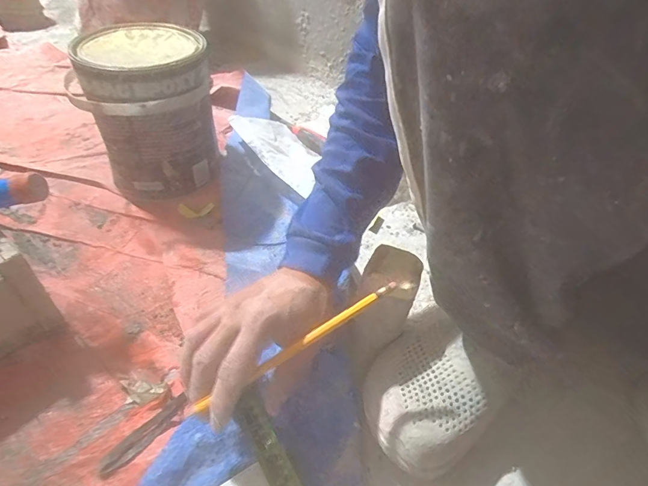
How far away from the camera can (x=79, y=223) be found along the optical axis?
558mm

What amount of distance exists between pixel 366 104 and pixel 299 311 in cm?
18.9

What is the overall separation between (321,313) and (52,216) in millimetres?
443

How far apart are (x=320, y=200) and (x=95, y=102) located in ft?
1.00

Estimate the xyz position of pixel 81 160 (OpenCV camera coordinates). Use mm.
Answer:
(-384, -131, 651)

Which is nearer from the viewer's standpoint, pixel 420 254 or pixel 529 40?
pixel 529 40

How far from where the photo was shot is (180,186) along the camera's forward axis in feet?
1.95

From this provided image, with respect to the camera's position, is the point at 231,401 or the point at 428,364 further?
the point at 428,364

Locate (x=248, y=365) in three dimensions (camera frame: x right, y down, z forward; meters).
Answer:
(-0.053, 0.086, 0.290)

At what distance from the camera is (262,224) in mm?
564

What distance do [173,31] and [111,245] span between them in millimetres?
307

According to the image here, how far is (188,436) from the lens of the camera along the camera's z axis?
1.162ft

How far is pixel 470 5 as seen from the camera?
0.425ft

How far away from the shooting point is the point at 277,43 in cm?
91.0

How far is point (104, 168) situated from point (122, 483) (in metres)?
0.47

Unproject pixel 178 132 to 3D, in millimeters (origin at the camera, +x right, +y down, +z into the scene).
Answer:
(-188, -143, 534)

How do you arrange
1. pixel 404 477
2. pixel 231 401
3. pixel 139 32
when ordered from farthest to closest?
pixel 139 32, pixel 404 477, pixel 231 401

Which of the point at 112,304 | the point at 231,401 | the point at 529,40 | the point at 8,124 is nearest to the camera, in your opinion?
the point at 529,40

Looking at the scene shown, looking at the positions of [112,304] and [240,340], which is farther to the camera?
[112,304]

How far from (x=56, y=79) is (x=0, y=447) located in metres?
0.74

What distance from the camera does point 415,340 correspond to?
416 mm

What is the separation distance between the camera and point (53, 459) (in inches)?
13.68

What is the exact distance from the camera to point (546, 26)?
0.13 meters
